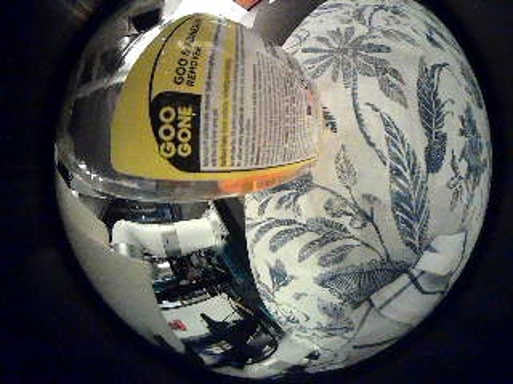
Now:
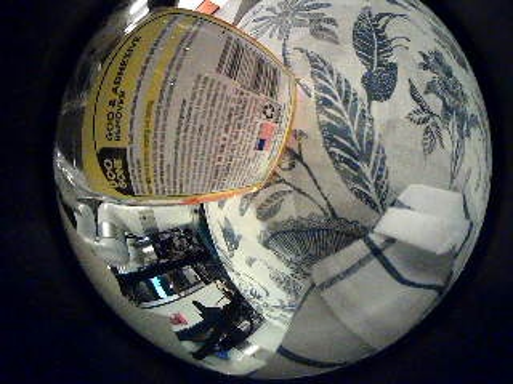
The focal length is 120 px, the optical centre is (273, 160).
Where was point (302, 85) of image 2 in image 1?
[377, 151]
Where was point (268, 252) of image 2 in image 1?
[323, 289]
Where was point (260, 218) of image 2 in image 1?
[322, 264]
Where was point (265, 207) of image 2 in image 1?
[330, 256]
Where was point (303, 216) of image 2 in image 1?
[365, 262]
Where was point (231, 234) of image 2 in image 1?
[282, 274]
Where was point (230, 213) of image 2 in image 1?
[284, 257]
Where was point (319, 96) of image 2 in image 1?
[393, 166]
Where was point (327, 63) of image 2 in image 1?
[399, 130]
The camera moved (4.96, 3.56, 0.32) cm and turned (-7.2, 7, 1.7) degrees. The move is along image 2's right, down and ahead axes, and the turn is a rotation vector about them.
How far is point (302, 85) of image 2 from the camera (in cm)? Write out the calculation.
Same point in image 1: (377, 151)
Lens distortion: too large to triangulate
Depth ~ 7.8 cm
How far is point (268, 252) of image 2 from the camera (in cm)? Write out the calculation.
Same point in image 1: (323, 289)
Lens distortion: too large to triangulate
Depth ~ 9.6 cm
